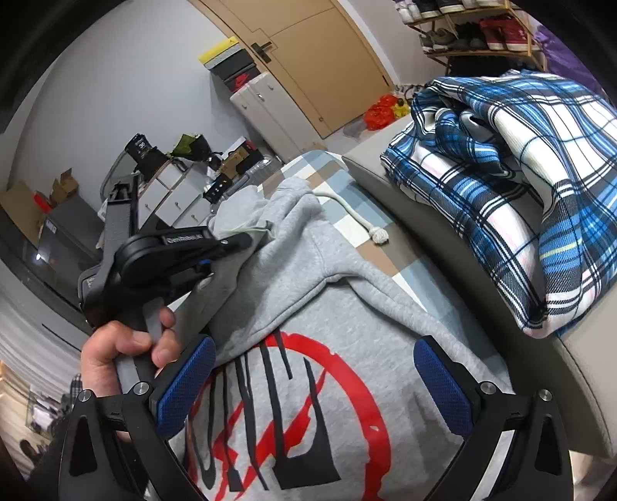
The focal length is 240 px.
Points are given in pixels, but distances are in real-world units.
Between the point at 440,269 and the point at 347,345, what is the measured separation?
0.106m

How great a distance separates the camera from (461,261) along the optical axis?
0.476 ft

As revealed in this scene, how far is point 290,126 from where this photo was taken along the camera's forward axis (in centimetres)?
118.1

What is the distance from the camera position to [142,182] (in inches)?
46.13

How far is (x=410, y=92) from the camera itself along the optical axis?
117.1cm

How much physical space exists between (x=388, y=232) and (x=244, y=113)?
1241mm

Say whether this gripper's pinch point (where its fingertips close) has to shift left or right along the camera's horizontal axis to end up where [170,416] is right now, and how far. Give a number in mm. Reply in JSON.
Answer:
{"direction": "left", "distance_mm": 51}

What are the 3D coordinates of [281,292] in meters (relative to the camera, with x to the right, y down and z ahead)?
(-0.039, 0.029, 0.265)

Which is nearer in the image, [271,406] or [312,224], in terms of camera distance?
[271,406]

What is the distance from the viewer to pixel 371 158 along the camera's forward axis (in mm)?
251

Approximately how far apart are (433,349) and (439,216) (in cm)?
9.7

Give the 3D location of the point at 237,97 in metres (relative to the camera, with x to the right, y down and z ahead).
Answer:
(-0.422, -0.914, 0.990)

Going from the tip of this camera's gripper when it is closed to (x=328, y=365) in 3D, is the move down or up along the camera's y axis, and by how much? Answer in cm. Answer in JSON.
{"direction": "down", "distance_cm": 4.5}

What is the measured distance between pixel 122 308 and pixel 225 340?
15.0 centimetres

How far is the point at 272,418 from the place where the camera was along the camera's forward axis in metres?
0.181

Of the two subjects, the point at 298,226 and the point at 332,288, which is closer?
the point at 332,288

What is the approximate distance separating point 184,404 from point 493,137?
0.644ft

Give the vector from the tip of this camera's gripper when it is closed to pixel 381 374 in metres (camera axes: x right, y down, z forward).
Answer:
(0.048, 0.043, 0.030)

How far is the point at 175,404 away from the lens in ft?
0.209

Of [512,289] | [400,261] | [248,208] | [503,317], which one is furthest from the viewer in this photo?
[248,208]

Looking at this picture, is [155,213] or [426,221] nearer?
[426,221]

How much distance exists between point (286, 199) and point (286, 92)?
1142 millimetres

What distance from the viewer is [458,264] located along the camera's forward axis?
0.502 ft

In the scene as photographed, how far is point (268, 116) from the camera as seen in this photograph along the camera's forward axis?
111.2 centimetres

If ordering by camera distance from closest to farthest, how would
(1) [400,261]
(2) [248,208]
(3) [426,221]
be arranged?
(3) [426,221], (1) [400,261], (2) [248,208]

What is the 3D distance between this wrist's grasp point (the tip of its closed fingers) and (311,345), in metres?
0.087

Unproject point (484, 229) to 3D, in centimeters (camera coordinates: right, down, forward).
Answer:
(8.5, -1.9, 9.7)
